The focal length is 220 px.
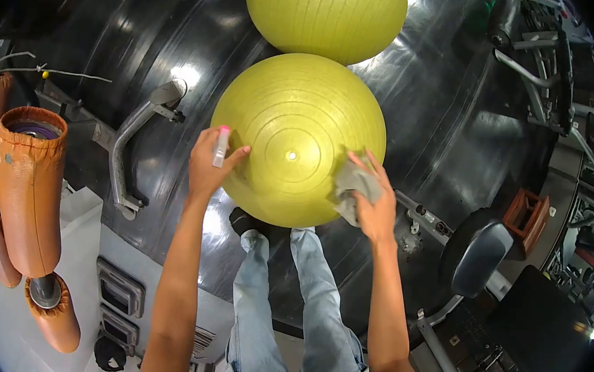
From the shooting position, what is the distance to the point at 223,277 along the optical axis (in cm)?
99.5

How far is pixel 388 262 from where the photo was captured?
1.067ft

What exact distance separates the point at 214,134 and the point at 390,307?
1.403ft

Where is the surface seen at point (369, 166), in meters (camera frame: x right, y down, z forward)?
(0.127, -0.036, 0.374)

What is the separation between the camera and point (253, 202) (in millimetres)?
480

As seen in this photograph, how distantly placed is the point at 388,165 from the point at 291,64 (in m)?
0.681

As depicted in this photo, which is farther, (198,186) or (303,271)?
(303,271)

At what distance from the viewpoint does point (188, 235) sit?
0.964 ft

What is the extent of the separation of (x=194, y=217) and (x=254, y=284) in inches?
15.28

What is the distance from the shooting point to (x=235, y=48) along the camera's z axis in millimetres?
714

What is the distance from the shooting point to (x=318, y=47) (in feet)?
1.571

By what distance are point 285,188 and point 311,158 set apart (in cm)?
7.7

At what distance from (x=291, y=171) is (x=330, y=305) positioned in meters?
0.381

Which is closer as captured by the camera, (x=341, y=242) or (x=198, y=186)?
(x=198, y=186)

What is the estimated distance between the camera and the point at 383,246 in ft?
1.088

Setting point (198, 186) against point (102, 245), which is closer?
point (198, 186)

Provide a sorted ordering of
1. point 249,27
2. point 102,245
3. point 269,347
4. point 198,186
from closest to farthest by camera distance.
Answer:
point 198,186
point 269,347
point 249,27
point 102,245

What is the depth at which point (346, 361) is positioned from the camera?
38.7cm

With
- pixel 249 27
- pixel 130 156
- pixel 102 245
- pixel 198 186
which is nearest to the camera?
pixel 198 186

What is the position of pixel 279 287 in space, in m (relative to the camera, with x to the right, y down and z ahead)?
(-0.089, 0.529, 1.064)

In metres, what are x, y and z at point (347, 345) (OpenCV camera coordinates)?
(0.129, 0.392, 0.430)

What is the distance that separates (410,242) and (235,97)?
1099mm

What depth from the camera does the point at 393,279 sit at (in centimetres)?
31.6
